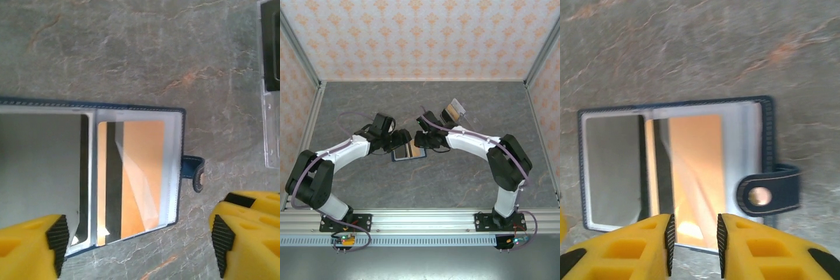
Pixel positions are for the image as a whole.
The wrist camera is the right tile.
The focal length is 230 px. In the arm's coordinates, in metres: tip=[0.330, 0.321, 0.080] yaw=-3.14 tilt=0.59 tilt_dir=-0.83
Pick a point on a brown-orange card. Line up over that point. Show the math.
Brown-orange card: pixel (693, 169)
Where the gripper would land: (730, 192)
Gap right in the image ≈ -0.025 m
Gap up in the image ≈ 0.013 m
Image right, in the arm's axes = (cos(yaw), sin(yaw)) = (cos(-3.14), sin(-3.14)) = (-1.000, -0.002)
Image up, in the arm's axes = (-sin(yaw), cos(yaw)) = (0.002, -1.000)
Move = gap right × image right + gap up × image up = -0.025 × (-1.000, -0.002) + 0.013 × (0.002, -1.000) = (0.025, -0.013) m
Goal = tip + move = (0.330, 0.321) + (0.025, -0.013) = (0.355, 0.308) m
Distance to move = √(0.025² + (-0.013)²) = 0.028 m
Lined up before moving (within 0.02 m)? 0.028 ≥ 0.02, so no
